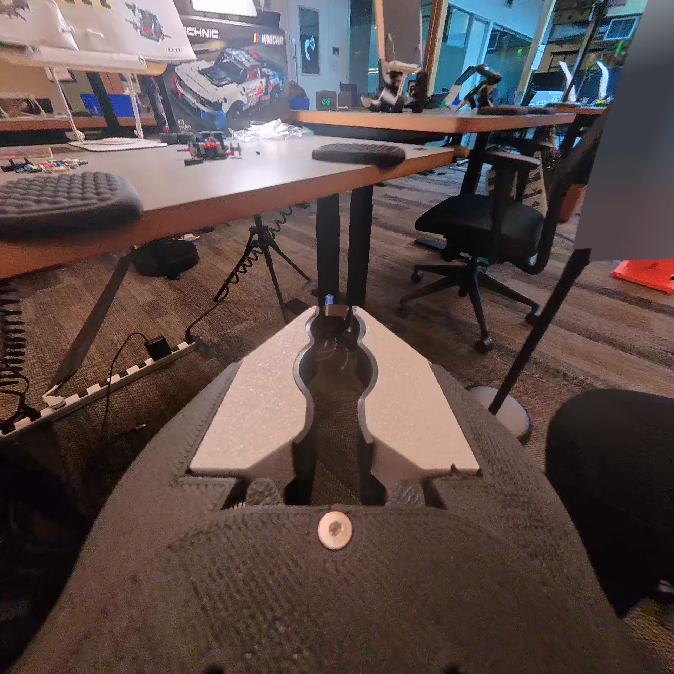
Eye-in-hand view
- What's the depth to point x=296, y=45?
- 4.83 metres
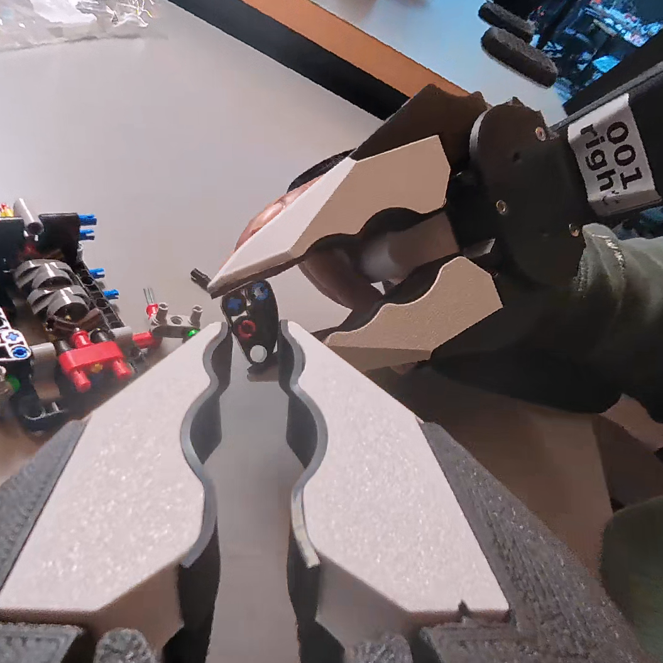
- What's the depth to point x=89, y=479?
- 0.08 metres
